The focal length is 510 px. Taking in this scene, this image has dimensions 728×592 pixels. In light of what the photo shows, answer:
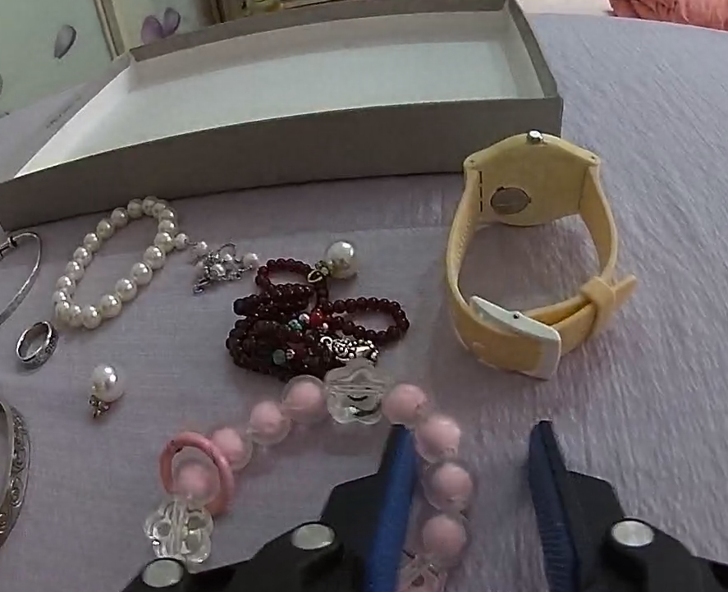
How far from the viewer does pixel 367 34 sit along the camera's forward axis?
0.351 meters

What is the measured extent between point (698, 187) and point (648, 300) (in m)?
0.082

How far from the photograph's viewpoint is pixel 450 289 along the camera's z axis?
136 mm

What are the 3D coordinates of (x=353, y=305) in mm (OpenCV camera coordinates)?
(-3, 3, 165)

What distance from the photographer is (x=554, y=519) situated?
0.265 feet

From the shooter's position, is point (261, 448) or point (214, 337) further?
point (214, 337)

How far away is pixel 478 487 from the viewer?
0.119 metres

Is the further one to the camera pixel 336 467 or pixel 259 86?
pixel 259 86

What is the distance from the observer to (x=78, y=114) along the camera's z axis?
33.3 centimetres

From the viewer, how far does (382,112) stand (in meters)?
0.193

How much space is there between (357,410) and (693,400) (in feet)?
0.316

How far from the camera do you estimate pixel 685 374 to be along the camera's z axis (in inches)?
4.98

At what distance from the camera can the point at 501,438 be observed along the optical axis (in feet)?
0.417

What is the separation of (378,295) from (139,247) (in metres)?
0.122

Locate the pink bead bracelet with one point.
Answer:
(327, 438)

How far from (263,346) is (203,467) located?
41 mm

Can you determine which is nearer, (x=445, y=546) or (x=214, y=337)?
(x=445, y=546)

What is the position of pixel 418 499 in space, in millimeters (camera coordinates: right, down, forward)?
(12, 50, 119)
